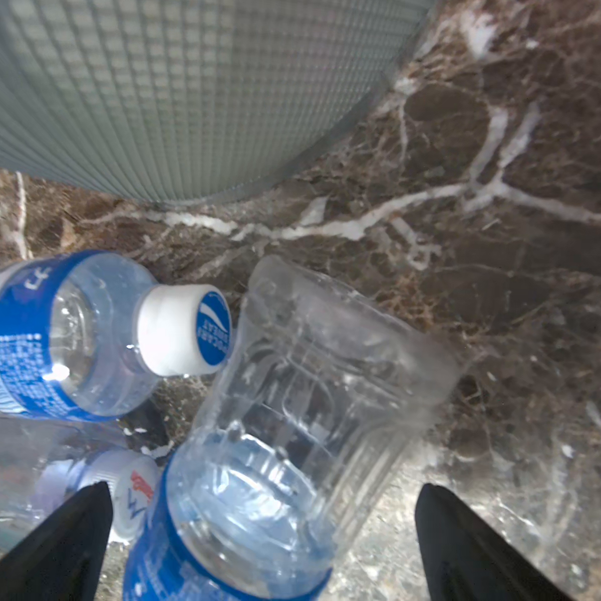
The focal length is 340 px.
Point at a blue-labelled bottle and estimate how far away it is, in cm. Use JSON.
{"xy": [59, 336], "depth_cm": 10.9}
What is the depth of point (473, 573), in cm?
6.5
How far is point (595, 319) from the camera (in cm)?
10.6
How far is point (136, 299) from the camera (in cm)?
12.2
